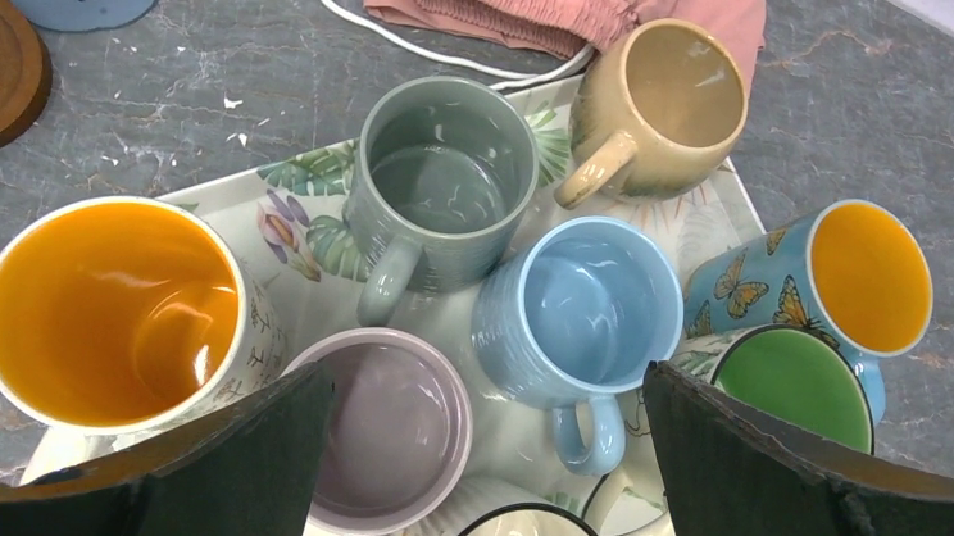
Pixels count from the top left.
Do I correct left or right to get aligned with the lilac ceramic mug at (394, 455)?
Left
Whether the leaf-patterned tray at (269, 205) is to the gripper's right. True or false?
False
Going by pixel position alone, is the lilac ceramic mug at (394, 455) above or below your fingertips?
Below
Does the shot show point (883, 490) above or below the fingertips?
Below
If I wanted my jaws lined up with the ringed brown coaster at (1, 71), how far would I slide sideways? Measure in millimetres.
Left by 275 mm
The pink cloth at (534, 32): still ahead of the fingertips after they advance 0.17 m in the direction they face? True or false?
True
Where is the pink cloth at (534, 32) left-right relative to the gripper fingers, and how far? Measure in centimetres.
Right by 3.1 cm
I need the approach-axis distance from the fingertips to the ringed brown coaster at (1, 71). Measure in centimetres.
21.8 cm
